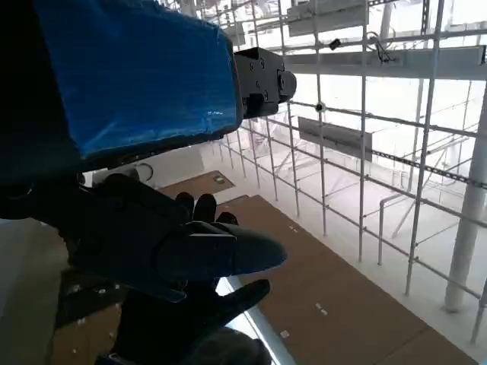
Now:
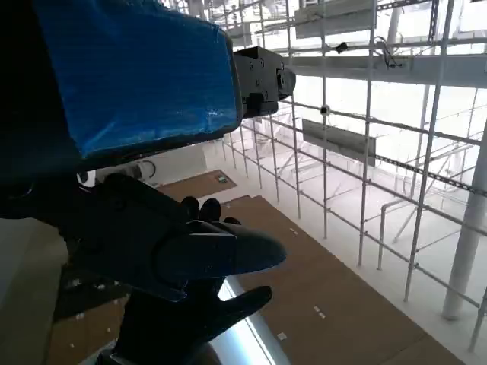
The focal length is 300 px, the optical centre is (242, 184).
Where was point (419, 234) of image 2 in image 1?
[418, 228]
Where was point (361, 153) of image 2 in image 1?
[357, 149]
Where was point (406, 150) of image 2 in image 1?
[403, 144]
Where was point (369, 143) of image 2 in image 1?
[365, 138]
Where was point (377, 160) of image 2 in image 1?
[373, 155]
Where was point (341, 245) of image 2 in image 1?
[341, 241]
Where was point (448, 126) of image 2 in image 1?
[443, 119]
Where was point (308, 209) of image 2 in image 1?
[307, 207]
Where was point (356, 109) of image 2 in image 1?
[351, 105]
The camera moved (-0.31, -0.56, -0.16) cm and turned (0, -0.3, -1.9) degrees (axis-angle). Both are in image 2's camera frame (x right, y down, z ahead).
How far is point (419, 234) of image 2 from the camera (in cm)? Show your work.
In image 1: (418, 228)
Lens distortion: small
Corrected for the turn = (418, 228) rotated by (0, 0.3, 1.9) degrees = (419, 234)
Disparity in x = 419 - 419 = 0 px, too small to triangulate
Depth ~ 259.3 cm
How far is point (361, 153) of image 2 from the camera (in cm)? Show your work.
In image 1: (357, 149)
Lens distortion: small
Corrected for the turn = (357, 149) rotated by (0, 0.3, 1.9) degrees = (360, 153)
Disparity in x = 360 - 361 = -1 px, too small to triangulate
Depth ~ 288.5 cm
